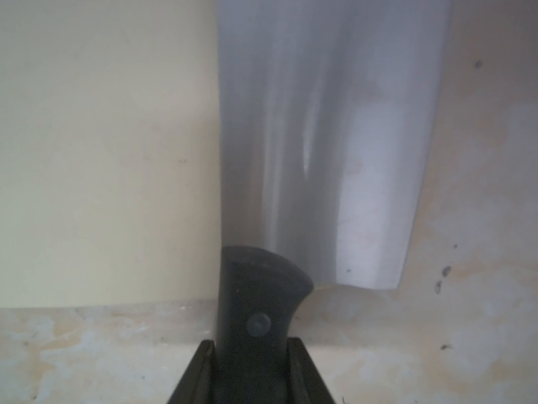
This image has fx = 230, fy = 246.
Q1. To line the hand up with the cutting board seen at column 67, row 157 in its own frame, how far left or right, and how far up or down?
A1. The gripper should go 2.4 in left and 2.7 in up.

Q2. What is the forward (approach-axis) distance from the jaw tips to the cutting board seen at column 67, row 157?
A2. Around 0.4 in forward.

